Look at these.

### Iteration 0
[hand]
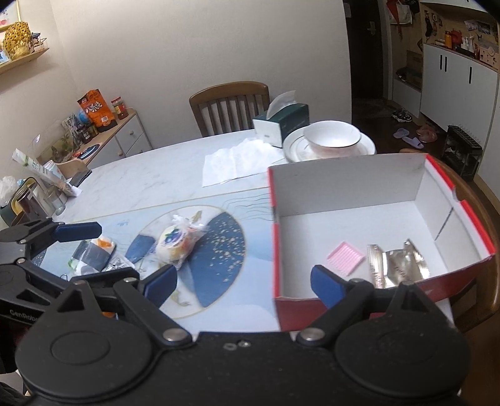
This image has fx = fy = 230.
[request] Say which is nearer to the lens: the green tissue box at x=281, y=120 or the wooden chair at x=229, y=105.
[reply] The green tissue box is nearer the lens.
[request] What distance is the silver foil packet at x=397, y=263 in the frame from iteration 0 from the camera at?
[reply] Its depth is about 26 centimeters.
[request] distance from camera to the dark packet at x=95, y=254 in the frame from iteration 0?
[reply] Around 39 centimeters.

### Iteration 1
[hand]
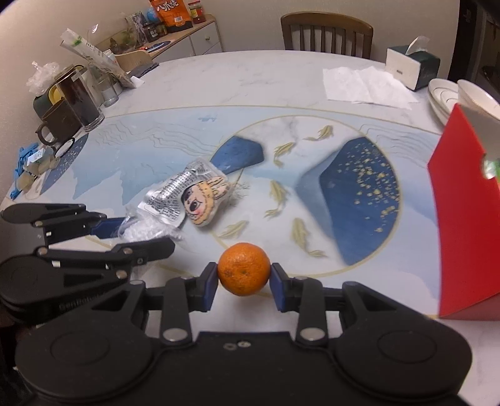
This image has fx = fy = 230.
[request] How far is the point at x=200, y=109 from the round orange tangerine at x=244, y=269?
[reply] Around 35 centimeters, point to point.
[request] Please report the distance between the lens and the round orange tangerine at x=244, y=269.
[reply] 13 centimeters, roughly.
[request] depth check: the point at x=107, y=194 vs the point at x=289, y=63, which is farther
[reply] The point at x=289, y=63 is more distant.
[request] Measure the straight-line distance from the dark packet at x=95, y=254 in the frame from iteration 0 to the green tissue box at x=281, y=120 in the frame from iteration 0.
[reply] Straight line: 52 centimeters.
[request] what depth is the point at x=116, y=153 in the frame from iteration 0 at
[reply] It's 103 centimeters away.
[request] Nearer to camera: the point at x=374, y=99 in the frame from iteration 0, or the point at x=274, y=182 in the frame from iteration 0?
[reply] That would be the point at x=274, y=182 in the frame from iteration 0.
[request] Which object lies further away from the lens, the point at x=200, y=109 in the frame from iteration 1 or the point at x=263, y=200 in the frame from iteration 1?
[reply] The more distant is the point at x=200, y=109 in the frame from iteration 1.
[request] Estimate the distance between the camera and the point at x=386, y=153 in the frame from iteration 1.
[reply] Looks like 27 centimeters.
